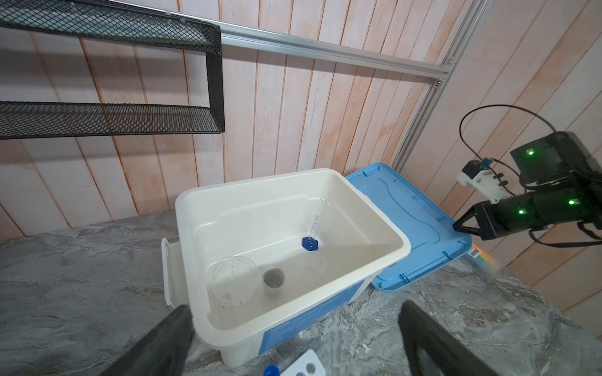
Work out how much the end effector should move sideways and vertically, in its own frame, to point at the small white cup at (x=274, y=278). left 3.5 cm, then down 23.4 cm
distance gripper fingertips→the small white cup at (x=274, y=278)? 33.5 cm
